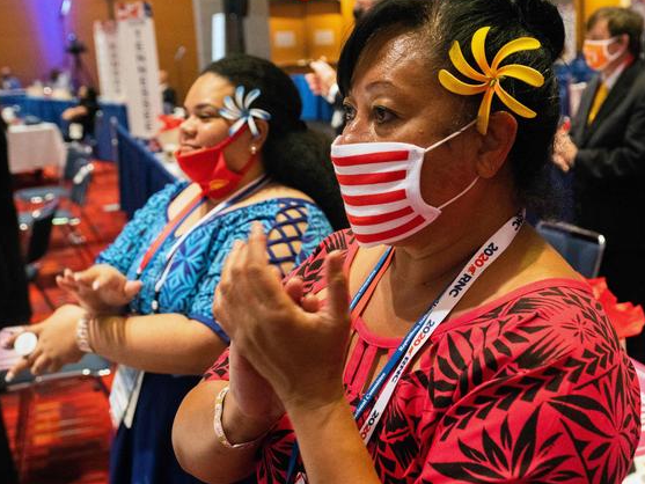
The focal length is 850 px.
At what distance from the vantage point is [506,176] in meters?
1.03

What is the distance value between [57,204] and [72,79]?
1441 centimetres

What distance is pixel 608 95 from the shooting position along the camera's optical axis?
340 centimetres

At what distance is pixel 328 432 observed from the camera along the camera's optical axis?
34.8 inches

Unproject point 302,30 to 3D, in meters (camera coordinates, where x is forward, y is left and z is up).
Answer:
(17.88, 0.41, 4.44)

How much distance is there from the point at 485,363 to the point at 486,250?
0.19m

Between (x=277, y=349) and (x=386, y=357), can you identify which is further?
(x=386, y=357)

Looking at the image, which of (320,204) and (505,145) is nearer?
(505,145)

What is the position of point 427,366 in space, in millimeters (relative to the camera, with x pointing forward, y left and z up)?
(936, -115, -136)

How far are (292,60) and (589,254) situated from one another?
15960mm

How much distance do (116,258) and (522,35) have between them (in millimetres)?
1406

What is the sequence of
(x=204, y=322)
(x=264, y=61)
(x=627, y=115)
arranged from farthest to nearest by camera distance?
(x=627, y=115) → (x=264, y=61) → (x=204, y=322)

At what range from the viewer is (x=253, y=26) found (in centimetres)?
754

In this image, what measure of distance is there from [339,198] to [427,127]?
3.36 feet

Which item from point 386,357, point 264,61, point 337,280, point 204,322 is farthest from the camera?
point 264,61

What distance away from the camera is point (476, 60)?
0.97 meters

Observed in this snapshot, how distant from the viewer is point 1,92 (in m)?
16.0

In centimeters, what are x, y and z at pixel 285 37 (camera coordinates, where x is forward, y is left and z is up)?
(1768, 77, 424)

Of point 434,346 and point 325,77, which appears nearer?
point 434,346

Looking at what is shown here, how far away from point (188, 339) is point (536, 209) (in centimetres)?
88

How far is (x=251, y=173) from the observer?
6.56 feet

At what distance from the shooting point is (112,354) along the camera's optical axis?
185 cm

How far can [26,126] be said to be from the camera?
32.1 feet
